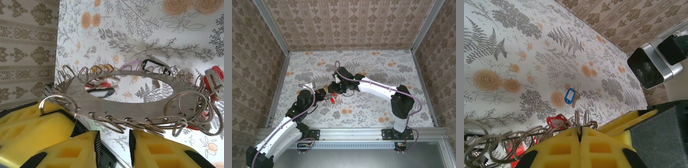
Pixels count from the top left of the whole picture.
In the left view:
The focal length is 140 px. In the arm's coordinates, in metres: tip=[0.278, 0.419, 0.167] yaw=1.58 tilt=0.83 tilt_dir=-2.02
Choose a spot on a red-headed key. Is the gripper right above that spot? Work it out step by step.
Red-headed key: pixel (217, 72)
Going straight down, the gripper lands at: (185, 98)
Error right in the picture ≈ 0.036 m
Error up in the picture ≈ 0.040 m
Picture right, in the arm's axes = (cos(yaw), sin(yaw)) = (cos(1.58), sin(1.58)) = (-0.009, 1.000)
Picture up, in the arm's axes = (-sin(yaw), cos(yaw)) = (-1.000, -0.009)
Move = error right * picture right + error up * picture up = 0.036 * (-0.009, 1.000) + 0.040 * (-1.000, -0.009) = (-0.040, 0.036) m
Goal = tip + move = (0.278, 0.419) + (-0.040, 0.036) = (0.238, 0.455) m
Distance to move = sqrt((-0.040)^2 + 0.036^2) = 0.054 m
Lined up (within 0.02 m)? 0.054 >= 0.02, so no
